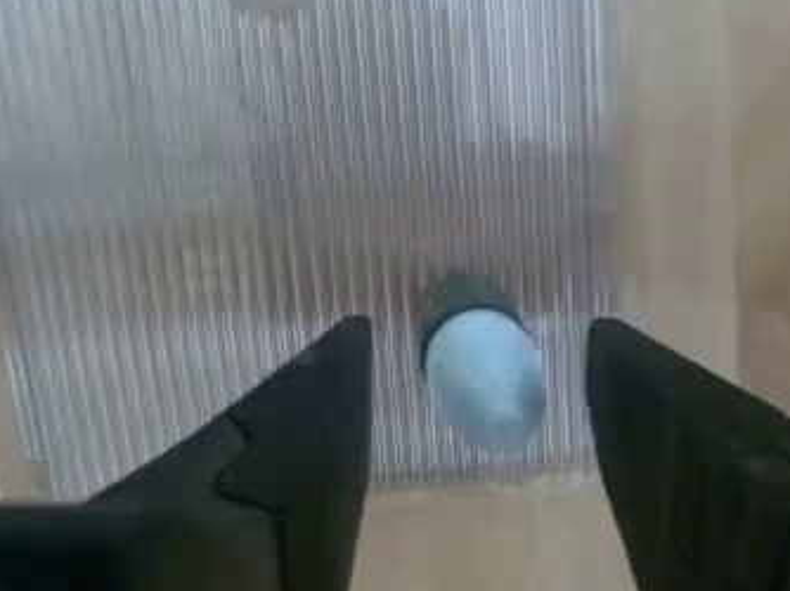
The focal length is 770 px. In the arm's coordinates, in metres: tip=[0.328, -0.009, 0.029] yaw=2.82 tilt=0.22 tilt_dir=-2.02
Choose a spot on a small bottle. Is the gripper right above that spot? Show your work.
Small bottle: pixel (481, 355)
Going straight down, the gripper lands at: (483, 377)
Offset right in the image ≈ -0.003 m
Offset up in the image ≈ 0.009 m
Image right, in the arm's axes = (cos(yaw), sin(yaw)) = (cos(2.82), sin(2.82)) = (-0.949, 0.316)
Image up, in the arm's axes = (-sin(yaw), cos(yaw)) = (-0.316, -0.949)
Move = offset right × image right + offset up × image up = -0.003 × (-0.949, 0.316) + 0.009 × (-0.316, -0.949) = (0.000, -0.009) m
Goal = tip + move = (0.328, -0.009) + (0.000, -0.009) = (0.328, -0.018) m
Length of the move = √(0.000² + (-0.009)²) = 0.009 m
Lined up (within 0.02 m)? 0.009 < 0.02, so yes
